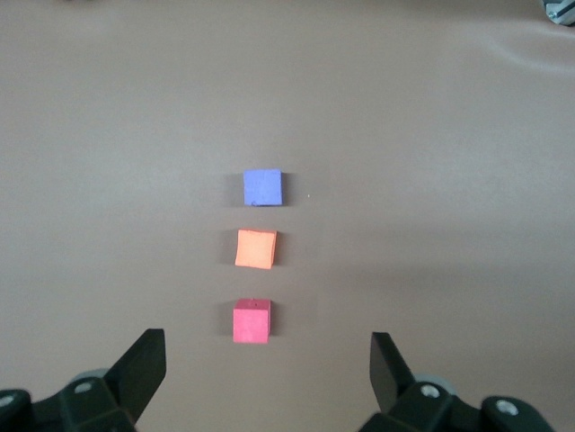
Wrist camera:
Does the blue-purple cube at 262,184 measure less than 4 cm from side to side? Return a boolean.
false
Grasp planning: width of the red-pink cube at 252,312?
roughly 6.2 cm
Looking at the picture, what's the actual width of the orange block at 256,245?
It measures about 6.7 cm.
